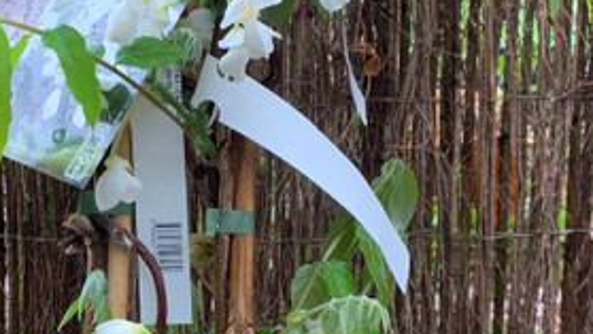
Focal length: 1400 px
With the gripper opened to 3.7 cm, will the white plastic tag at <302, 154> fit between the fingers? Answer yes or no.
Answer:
Yes.
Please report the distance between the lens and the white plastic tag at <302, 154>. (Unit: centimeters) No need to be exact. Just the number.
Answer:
58
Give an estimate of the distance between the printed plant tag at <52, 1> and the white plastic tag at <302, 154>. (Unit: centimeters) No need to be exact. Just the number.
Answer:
13
